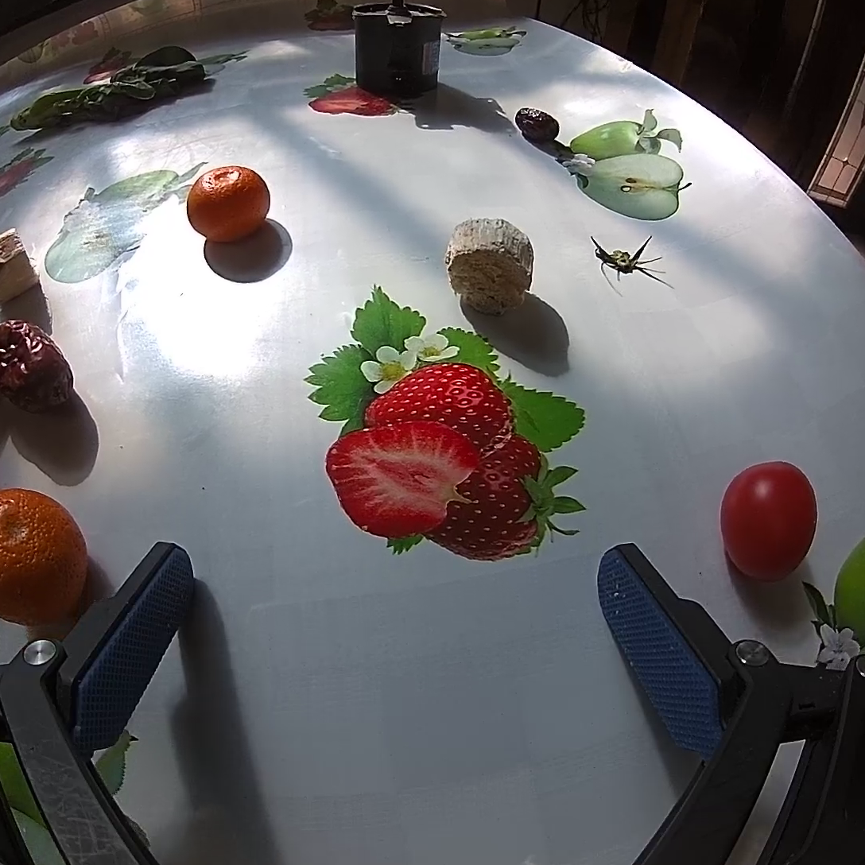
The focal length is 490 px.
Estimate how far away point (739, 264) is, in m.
0.165
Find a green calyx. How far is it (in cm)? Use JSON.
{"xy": [623, 260], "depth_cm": 17.7}
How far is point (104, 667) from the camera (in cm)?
6.4
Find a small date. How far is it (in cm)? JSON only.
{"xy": [538, 125], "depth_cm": 22.9}
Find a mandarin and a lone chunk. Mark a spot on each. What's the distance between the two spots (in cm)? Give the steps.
Mandarin: pixel (23, 566), depth ~ 8.3 cm
Lone chunk: pixel (490, 265), depth ~ 14.3 cm
Gap across the image ~ 13.9 cm
Depth gap = 14.3 - 8.3 = 6.0 cm
Straight-line distance = sqrt(gap across the image**2 + depth gap**2) = sqrt(13.9**2 + 6.0**2) = 15.1 cm
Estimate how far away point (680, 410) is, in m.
0.137
